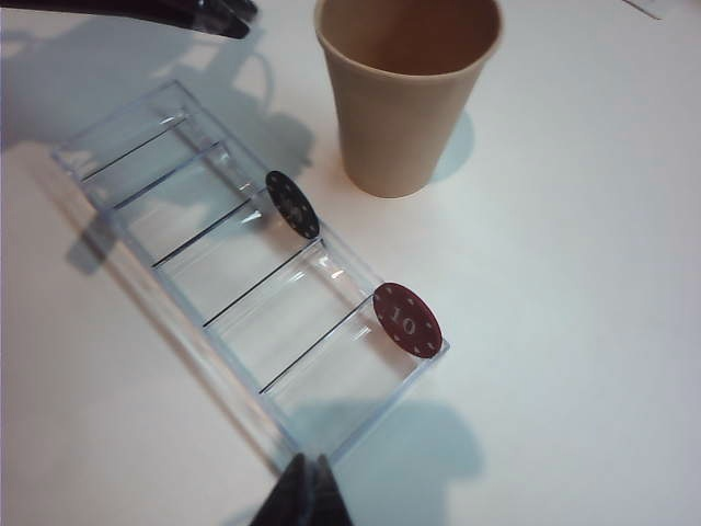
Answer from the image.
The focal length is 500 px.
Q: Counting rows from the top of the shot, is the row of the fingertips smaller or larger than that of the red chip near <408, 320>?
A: larger
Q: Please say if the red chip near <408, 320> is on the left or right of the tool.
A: right
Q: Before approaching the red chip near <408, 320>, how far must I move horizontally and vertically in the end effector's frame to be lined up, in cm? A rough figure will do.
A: 3 cm to the right / 5 cm down
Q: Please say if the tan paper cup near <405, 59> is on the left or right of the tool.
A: right
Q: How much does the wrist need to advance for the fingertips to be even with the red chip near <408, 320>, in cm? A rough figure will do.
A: 11 cm
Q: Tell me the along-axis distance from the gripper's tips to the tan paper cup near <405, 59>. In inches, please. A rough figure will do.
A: 8 in
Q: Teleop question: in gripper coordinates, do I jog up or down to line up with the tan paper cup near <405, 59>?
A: up
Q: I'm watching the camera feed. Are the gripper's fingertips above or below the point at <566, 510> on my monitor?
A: above
